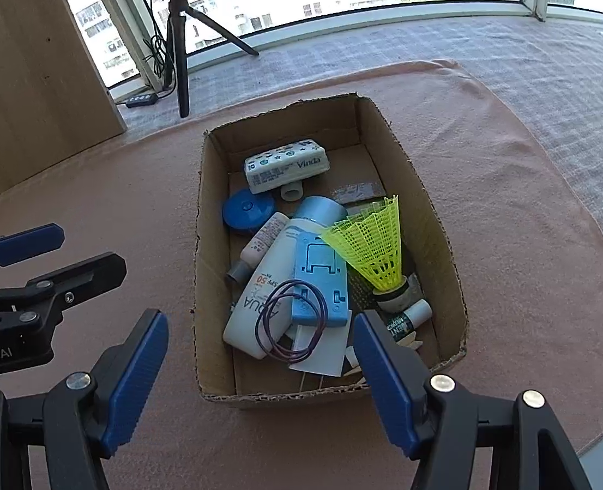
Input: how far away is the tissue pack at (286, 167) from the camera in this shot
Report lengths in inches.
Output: 11 in
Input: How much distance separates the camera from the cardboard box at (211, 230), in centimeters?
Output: 27 cm
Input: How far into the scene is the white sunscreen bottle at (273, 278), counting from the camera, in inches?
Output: 10 in
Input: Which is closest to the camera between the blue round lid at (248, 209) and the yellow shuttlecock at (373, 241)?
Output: the yellow shuttlecock
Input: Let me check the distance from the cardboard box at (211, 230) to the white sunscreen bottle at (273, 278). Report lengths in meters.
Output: 0.07 m
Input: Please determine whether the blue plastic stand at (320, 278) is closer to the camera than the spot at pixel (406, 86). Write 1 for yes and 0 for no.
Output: 1
